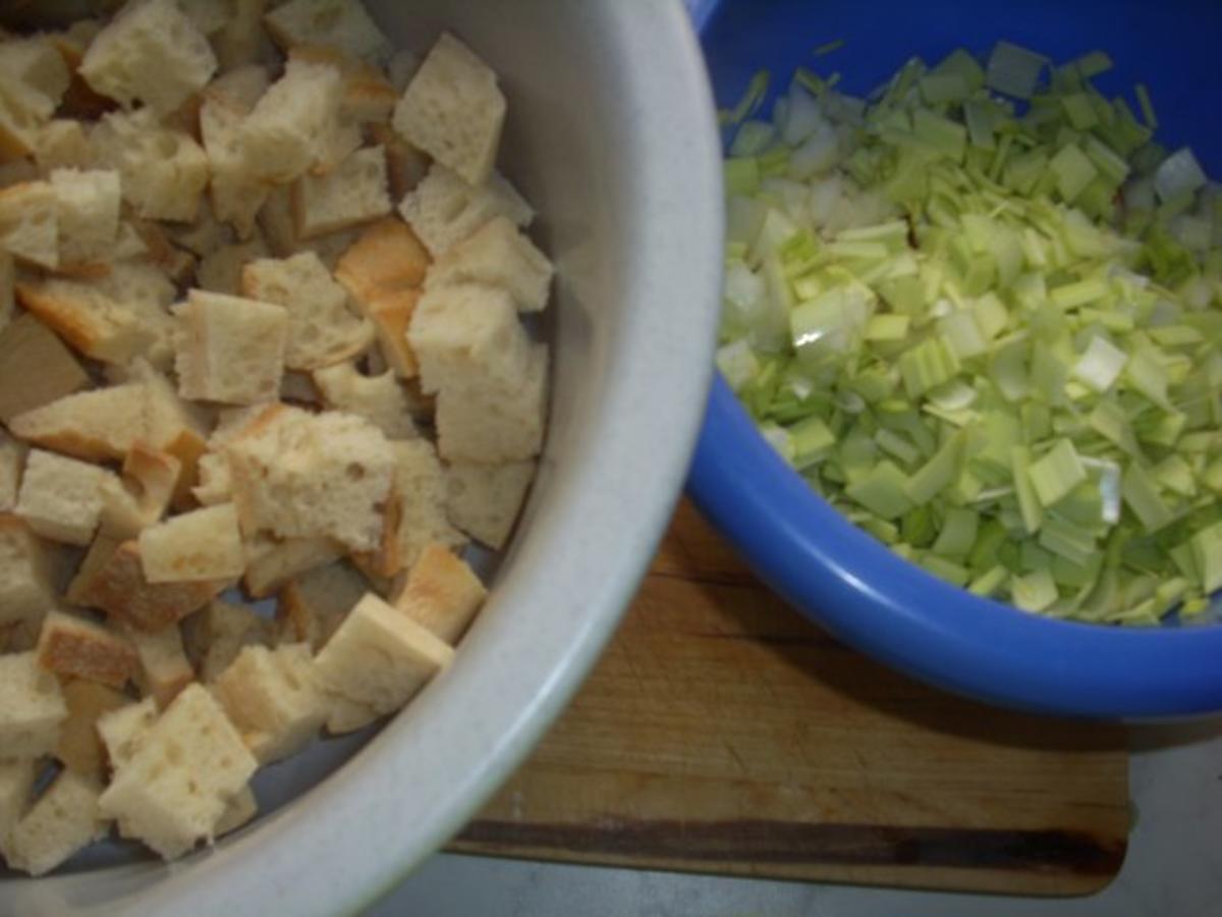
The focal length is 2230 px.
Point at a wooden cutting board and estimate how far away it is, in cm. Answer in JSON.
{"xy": [798, 758], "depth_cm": 52.7}
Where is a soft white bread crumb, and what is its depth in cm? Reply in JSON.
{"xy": [181, 775], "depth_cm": 42.2}
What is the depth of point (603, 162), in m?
0.43
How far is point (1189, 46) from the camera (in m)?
0.56
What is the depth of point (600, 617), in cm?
38.9
